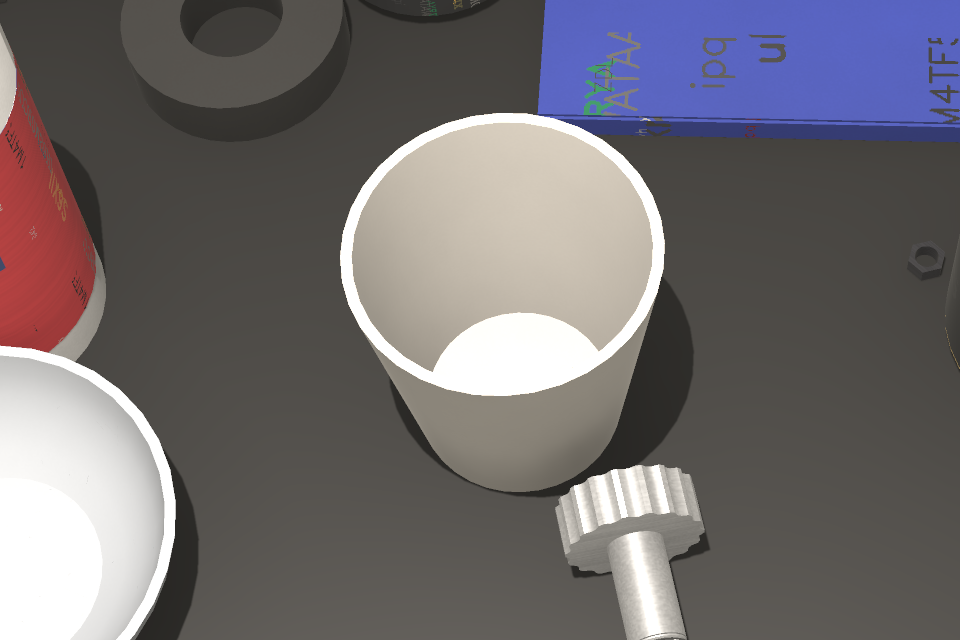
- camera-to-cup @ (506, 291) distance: 69.8 centimeters.
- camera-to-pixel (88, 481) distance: 68.6 centimeters.
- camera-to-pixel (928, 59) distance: 73.1 centimeters.
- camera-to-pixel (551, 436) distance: 63.9 centimeters.
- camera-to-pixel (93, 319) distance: 71.3 centimeters.
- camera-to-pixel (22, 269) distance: 66.0 centimeters.
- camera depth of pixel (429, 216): 65.9 centimeters.
